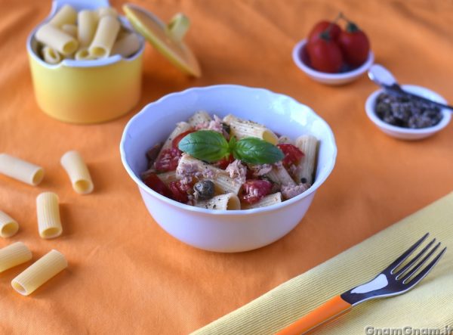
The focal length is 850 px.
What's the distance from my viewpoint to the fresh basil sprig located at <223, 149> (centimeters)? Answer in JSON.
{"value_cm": 60.0}
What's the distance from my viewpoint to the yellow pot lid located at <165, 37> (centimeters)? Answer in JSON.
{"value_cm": 77.3}
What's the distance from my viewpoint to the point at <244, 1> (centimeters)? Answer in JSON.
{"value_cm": 91.3}
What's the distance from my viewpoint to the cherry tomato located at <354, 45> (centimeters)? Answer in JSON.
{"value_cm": 79.3}
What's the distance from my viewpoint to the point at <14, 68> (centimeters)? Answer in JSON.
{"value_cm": 79.4}
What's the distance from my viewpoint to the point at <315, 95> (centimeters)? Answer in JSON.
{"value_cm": 79.1}
